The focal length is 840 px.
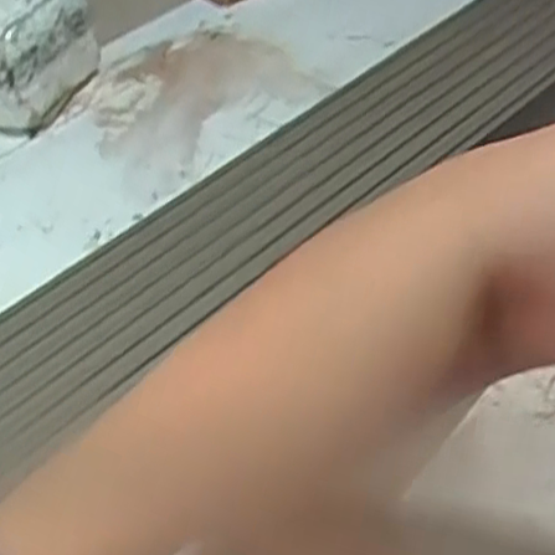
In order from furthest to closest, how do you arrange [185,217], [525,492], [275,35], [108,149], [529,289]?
[275,35]
[108,149]
[185,217]
[525,492]
[529,289]

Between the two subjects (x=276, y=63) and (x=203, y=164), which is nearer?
(x=203, y=164)

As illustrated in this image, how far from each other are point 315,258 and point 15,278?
0.391m

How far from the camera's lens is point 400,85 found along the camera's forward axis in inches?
24.60

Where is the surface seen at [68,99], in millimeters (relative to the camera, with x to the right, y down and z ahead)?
(-202, -171, 813)

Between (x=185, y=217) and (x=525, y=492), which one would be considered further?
(x=185, y=217)

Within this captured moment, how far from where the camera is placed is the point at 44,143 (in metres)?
0.781

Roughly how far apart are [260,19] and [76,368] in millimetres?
557

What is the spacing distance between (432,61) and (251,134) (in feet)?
0.628

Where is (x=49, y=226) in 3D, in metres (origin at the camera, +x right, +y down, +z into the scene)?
(-0.188, -0.042, 0.684)

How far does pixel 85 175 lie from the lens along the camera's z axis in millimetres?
727

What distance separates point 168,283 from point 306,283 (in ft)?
0.763

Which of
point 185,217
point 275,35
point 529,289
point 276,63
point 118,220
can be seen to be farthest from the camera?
point 275,35

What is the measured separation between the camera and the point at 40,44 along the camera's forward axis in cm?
73.0

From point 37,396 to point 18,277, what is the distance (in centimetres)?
18.2

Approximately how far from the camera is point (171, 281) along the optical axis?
0.520 m

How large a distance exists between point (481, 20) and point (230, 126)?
0.234 m

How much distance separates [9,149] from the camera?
0.783 m

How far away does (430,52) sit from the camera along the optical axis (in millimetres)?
652

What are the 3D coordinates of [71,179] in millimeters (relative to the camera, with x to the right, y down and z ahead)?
(-178, -84, 721)

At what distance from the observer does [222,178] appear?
0.581m

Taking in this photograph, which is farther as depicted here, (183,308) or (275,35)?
(275,35)

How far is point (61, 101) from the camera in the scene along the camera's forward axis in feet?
2.636
